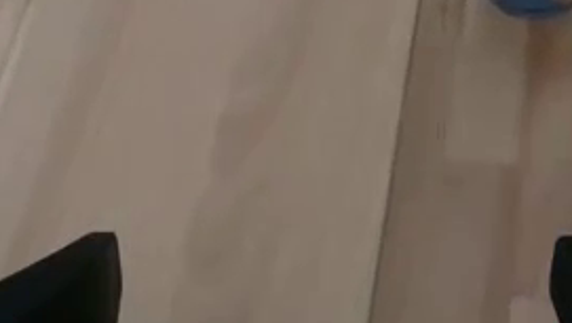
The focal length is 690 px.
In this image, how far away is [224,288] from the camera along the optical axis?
0.278 meters

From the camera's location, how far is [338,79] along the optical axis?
301 mm

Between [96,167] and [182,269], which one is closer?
[182,269]

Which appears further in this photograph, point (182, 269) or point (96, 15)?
point (96, 15)

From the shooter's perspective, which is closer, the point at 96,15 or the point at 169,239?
the point at 169,239

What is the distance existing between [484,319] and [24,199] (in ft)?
0.843

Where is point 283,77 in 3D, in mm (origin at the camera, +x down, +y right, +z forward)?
(-38, -1, 308)

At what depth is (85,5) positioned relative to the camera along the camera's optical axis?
349 millimetres

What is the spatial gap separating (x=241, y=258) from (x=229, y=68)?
0.295ft

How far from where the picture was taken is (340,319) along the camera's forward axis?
263mm

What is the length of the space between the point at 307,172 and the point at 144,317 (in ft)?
0.295

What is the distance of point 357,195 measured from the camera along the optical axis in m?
0.280

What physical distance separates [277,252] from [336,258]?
0.96 inches

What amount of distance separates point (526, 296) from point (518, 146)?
9.3 centimetres

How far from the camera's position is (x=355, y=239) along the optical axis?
27.3cm

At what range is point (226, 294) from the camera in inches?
10.89

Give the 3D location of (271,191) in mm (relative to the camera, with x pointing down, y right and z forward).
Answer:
(12, -6, 289)

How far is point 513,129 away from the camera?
1.404 feet

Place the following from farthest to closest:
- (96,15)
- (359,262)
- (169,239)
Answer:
(96,15)
(169,239)
(359,262)

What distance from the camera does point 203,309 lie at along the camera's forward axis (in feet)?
0.907

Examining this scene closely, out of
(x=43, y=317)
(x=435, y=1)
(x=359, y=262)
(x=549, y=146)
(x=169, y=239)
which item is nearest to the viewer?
(x=43, y=317)

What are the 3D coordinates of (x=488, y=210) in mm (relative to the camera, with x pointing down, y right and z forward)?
(29, 123, 413)

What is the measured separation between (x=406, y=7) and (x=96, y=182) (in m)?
0.160
